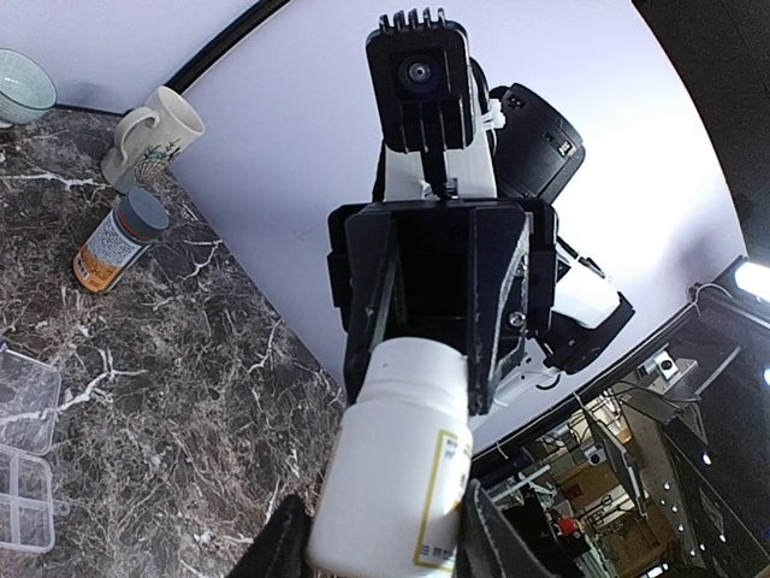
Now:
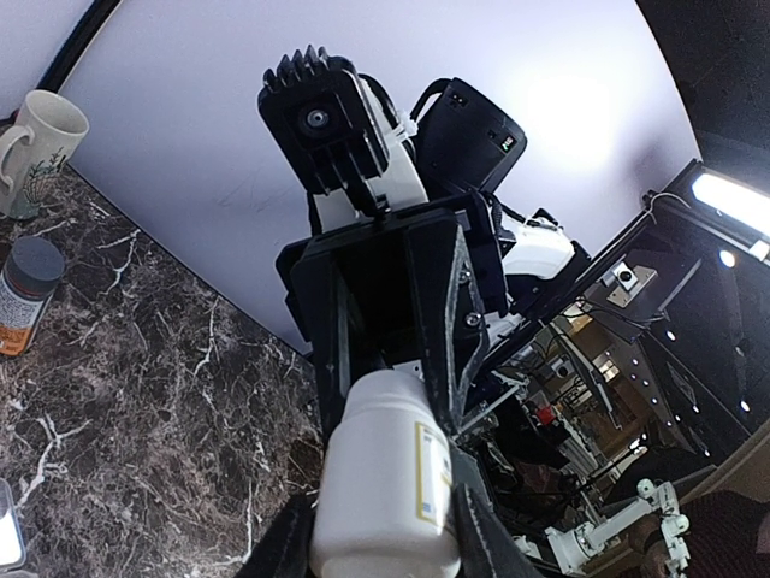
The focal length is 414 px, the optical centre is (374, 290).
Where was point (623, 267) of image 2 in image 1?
[665, 356]
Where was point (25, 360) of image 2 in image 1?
[102, 301]
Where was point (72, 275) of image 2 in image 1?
[158, 253]
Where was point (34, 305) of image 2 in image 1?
[132, 246]
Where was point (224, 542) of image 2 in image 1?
[241, 521]
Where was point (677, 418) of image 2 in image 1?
[702, 547]
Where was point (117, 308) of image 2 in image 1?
[191, 294]
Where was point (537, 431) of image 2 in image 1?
[556, 540]
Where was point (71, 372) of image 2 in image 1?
[139, 327]
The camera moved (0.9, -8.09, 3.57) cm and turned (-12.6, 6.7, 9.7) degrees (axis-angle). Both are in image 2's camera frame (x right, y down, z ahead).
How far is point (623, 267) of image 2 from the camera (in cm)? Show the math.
Match in image 1: (665, 356)
Lens distortion: too large to triangulate
Estimated depth ≈ 79.3 cm
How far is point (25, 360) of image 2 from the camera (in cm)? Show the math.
Match in image 1: (102, 301)
Lens distortion: too large to triangulate
Estimated depth ≈ 29.0 cm
